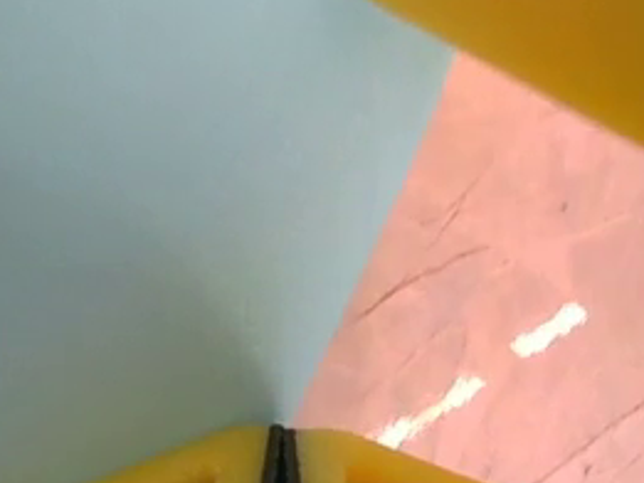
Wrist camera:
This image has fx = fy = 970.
what is distance of pixel x=238, y=292 to the camera
[millimeters]
89 mm
how far away is pixel x=324, y=432 from the camera in this shot
[millimeters]
89 mm
how far away is pixel x=94, y=227 from the camera in this shot
[millimeters]
77 mm
